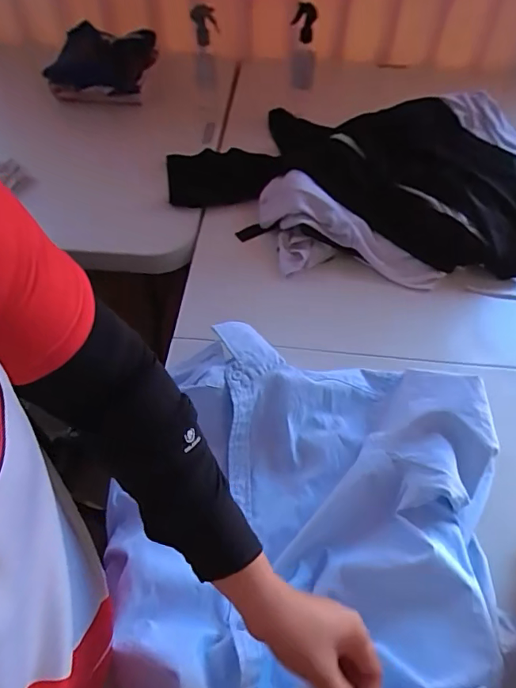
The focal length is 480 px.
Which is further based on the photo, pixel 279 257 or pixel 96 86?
pixel 96 86

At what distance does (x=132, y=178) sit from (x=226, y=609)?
797 millimetres

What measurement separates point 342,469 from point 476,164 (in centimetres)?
56.9

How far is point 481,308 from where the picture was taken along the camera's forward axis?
0.79m

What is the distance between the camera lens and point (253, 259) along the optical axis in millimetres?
835

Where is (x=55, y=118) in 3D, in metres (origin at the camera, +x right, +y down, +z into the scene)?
(-0.441, -0.491, 1.044)

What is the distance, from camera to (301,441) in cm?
60.2

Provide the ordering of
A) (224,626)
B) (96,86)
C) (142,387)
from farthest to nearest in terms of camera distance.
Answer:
(96,86) > (224,626) > (142,387)

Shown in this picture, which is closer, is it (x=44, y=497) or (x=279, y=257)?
(x=44, y=497)

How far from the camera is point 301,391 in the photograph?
0.61 m

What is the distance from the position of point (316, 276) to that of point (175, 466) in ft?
1.71

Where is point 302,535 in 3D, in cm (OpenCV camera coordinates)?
(5.0, 21.3, 53.3)

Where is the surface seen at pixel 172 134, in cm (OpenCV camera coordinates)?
(-17.9, -44.2, 101.2)

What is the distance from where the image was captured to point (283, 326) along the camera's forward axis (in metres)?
0.84

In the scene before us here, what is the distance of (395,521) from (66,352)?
384 mm

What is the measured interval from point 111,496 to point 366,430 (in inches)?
12.57

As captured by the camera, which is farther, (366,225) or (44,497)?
(366,225)

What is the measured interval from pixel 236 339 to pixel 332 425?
16.5cm

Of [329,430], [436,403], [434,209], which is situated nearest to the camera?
[436,403]

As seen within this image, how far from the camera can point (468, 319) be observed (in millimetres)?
789

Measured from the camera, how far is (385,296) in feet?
2.60

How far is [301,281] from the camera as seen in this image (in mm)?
810

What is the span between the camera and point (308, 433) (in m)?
0.60
